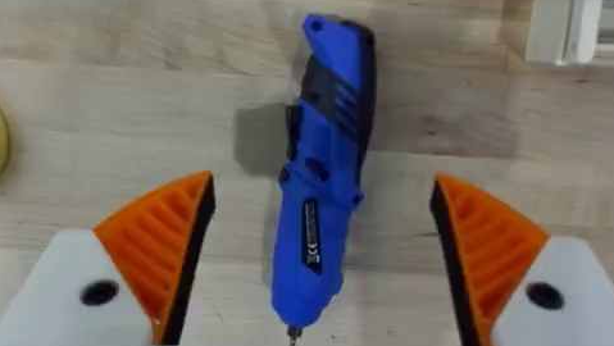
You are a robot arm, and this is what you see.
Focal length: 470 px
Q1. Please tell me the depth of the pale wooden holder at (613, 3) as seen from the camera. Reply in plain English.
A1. Its depth is about 24.8 cm.

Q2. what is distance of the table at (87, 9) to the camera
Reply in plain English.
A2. Close to 30.7 cm.

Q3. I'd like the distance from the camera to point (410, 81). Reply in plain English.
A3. 31.7 cm or so.

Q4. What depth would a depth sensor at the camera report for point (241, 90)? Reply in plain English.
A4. I'd estimate 31.9 cm.

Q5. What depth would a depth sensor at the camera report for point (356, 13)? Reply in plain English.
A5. Point (356, 13) sits about 30.7 cm away.

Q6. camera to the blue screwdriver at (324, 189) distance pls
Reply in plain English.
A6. The camera is 29.5 cm from the blue screwdriver at (324, 189).

